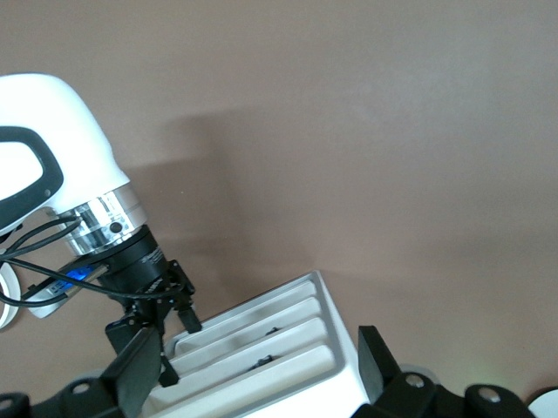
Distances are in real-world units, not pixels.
Measure pixel (379, 104) to pixel (191, 40), straight line.

About 12.0 in.

Estimate depth: pixel (434, 24).

About 19.8 in.

Give the depth of pixel (132, 304) relative to the camera.

About 14.1 in.

How far are pixel (360, 229) and pixel (132, 304) from each other?

About 13.9 in.

Which object lies further away from the lens, pixel (450, 393) or pixel (360, 229)?

Pixel (360, 229).

Of pixel (379, 104) and pixel (136, 266), which lies nearer to the camera?

Pixel (136, 266).

